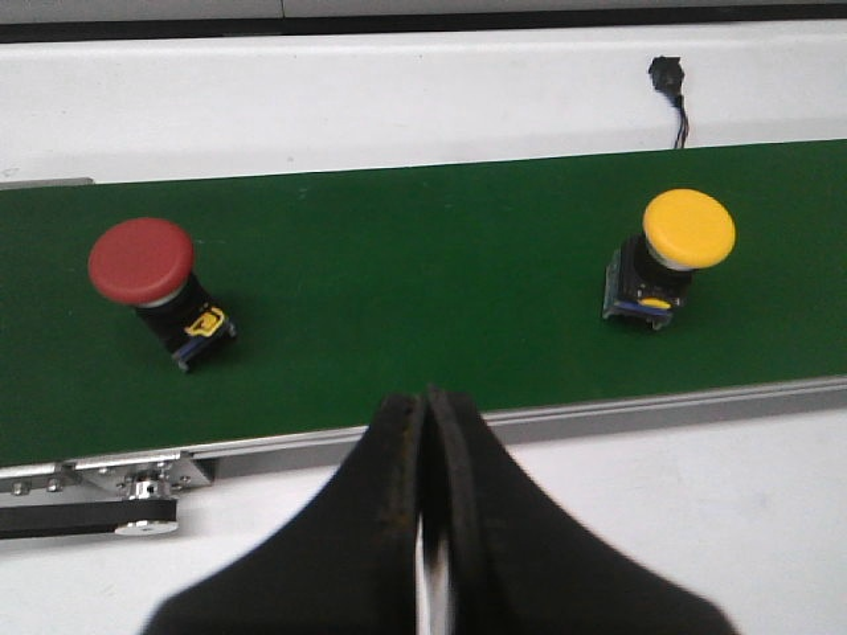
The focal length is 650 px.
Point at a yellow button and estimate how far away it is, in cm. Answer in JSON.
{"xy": [690, 228], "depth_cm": 27.4}
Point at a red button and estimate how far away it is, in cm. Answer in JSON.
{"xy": [142, 258], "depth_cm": 25.5}
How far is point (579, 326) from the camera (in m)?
0.33
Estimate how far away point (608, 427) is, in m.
0.38
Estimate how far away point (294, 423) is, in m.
0.30
